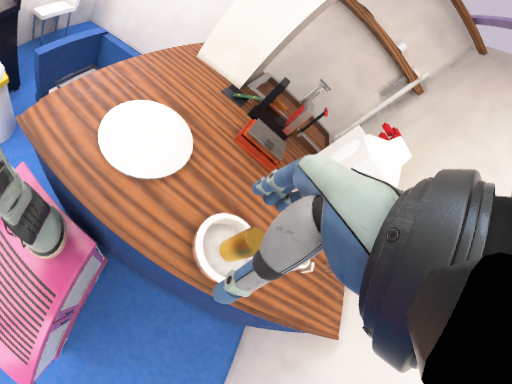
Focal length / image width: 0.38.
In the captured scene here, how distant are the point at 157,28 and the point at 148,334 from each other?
302.8 centimetres

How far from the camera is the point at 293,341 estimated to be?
2.945 feet

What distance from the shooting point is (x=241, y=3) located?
67.9 centimetres

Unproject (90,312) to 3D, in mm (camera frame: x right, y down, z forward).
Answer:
(-998, 726, 702)

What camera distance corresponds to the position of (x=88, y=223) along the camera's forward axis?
642 mm

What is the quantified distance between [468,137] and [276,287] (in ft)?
4.612

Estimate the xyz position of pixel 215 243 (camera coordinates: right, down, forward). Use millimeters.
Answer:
(-117, 149, 540)

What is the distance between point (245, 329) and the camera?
1.267 m

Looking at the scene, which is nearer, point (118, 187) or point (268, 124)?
point (118, 187)

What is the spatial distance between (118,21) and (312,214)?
11.140 feet

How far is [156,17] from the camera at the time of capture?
1443mm

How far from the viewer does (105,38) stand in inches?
37.71

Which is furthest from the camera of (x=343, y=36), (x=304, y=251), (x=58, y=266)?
(x=343, y=36)

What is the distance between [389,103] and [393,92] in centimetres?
21.9

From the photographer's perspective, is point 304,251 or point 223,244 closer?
point 304,251

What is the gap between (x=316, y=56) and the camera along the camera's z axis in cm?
149.2

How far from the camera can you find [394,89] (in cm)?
141.9

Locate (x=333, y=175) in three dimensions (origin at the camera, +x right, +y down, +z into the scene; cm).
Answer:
(3.3, -0.7, 7.8)

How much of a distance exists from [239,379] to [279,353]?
408 mm

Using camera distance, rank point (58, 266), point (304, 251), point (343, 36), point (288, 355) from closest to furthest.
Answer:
point (304, 251) → point (58, 266) → point (288, 355) → point (343, 36)

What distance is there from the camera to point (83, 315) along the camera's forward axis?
66.0 centimetres

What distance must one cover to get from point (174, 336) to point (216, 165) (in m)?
1.162

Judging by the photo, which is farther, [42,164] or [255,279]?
[42,164]
